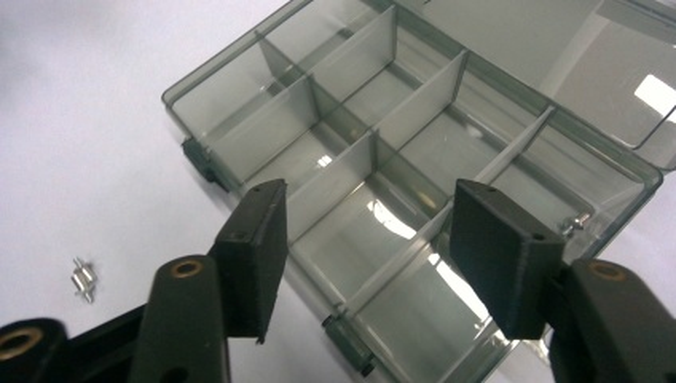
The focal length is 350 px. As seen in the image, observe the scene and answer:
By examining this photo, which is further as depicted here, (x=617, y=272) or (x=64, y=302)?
(x=64, y=302)

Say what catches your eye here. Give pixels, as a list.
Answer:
- box [351,134]

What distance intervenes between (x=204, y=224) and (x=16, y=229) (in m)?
0.125

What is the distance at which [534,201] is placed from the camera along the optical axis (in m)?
0.174

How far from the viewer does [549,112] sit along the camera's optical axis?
0.484 feet

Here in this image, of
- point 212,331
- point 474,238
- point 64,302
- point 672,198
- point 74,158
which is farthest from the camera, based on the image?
point 74,158

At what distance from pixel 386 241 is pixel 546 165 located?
9.3 centimetres

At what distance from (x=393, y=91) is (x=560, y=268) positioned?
0.526 feet

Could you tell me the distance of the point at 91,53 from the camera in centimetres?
26.5

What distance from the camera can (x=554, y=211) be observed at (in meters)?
0.171

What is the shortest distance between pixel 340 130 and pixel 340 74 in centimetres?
3.1

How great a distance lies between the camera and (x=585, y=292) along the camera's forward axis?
2.42 inches

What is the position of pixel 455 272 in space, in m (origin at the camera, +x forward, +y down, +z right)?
(0.168, 0.039, 0.058)

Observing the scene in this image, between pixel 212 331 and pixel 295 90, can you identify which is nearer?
pixel 212 331

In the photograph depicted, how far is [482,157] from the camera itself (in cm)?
18.7

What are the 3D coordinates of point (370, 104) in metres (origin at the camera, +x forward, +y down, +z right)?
(0.210, -0.053, 0.021)

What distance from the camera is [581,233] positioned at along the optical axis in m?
0.166

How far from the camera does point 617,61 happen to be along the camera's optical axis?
7.73 inches
